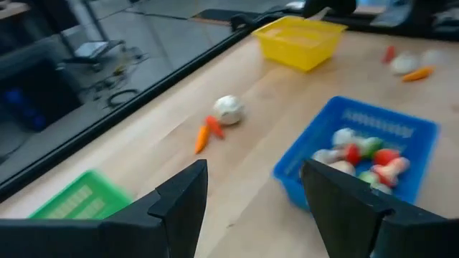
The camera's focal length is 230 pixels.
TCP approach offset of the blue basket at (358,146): 0.17 m
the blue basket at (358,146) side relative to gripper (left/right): right
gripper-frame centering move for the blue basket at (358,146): right 0.15 m / down 0.06 m
